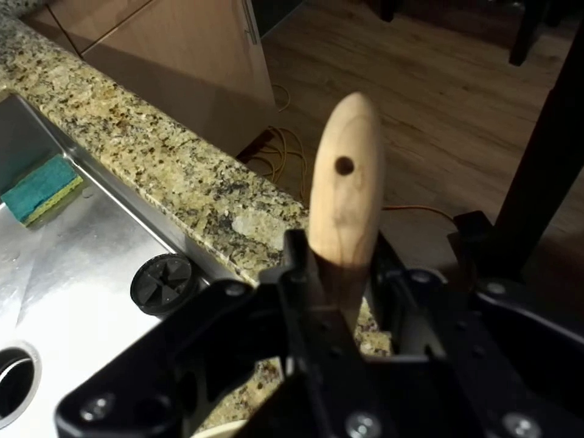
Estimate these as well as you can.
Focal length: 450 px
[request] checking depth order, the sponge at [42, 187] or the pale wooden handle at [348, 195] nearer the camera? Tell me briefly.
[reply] Going with the pale wooden handle.
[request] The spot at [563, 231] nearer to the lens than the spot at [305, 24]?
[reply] Yes.
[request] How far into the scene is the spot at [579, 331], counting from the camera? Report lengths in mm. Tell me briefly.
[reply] Roughly 109 millimetres from the viewpoint.
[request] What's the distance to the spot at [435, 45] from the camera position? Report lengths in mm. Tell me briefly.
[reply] Depth: 1686 millimetres.
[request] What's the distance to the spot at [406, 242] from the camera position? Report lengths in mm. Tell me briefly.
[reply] Looks like 1306 millimetres.
